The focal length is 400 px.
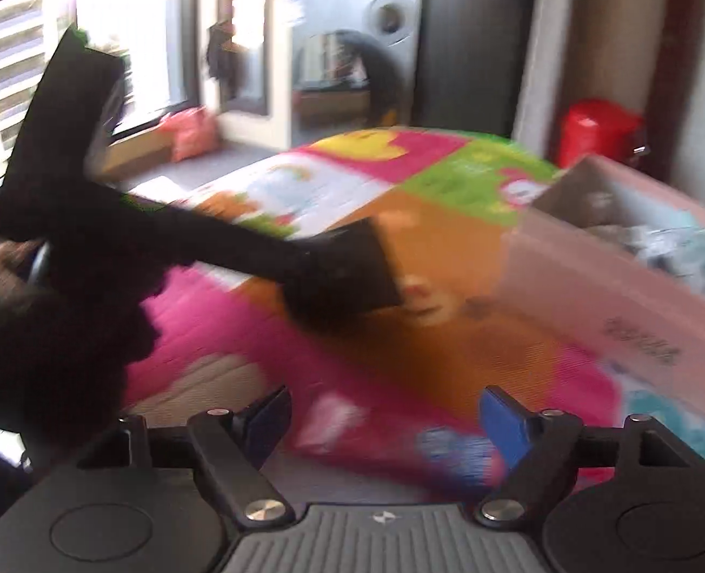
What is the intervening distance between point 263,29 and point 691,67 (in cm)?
188.4

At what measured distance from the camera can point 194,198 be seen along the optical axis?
0.349 m

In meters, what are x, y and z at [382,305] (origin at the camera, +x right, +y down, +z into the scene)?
(0.017, 0.011, 0.228)

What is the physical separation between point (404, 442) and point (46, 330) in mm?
157

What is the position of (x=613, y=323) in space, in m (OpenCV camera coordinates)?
(0.147, 0.021, 0.193)

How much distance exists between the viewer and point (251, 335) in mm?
219

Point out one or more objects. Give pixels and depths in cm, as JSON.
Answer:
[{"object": "funnel", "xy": [340, 271], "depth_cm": 21.9}, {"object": "pink box", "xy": [649, 299], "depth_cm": 17.2}]

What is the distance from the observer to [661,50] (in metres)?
1.122

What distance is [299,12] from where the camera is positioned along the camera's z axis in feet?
4.406

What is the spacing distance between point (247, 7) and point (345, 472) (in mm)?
2092

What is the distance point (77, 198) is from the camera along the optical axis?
0.108m

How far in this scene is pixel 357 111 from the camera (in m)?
1.338

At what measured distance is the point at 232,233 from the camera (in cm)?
15.3

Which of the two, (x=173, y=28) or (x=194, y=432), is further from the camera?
(x=173, y=28)

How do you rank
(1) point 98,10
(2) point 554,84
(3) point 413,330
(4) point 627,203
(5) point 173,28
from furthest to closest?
(5) point 173,28 > (1) point 98,10 > (2) point 554,84 > (4) point 627,203 > (3) point 413,330

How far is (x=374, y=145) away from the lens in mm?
474

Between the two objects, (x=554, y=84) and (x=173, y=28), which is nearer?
(x=554, y=84)

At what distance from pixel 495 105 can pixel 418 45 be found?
0.332 m
